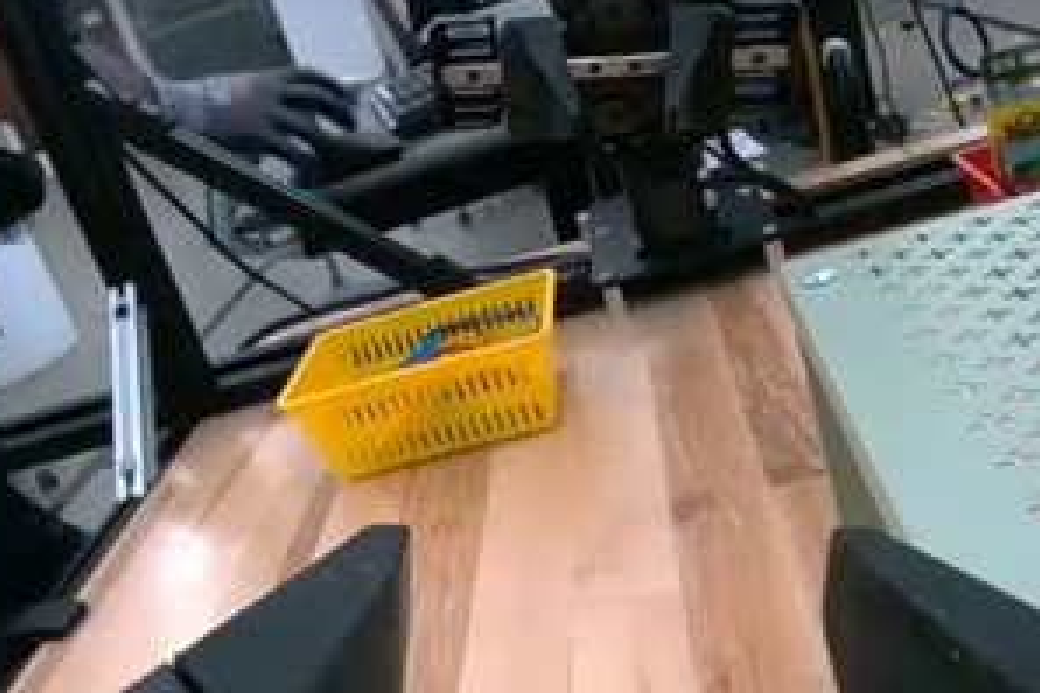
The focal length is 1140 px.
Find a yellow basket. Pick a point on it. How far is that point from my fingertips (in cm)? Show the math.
Where the fingertips would meet: at (624, 573), depth ≈ 10.9 cm
Yellow basket: at (383, 407), depth ≈ 60.2 cm
Ahead = object depth - fingertip depth = 60.2 - 10.9 = 49.3 cm
Right of the fingertips ≈ -7.9 cm
Down from the fingertips ≈ -0.4 cm
Straight-line distance = √(ahead² + right² + down²) = √(49.3² + (-7.9)² + (-0.4)²) = 49.9 cm
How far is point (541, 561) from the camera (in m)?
0.491
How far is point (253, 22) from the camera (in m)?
4.215
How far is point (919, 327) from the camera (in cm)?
25.9
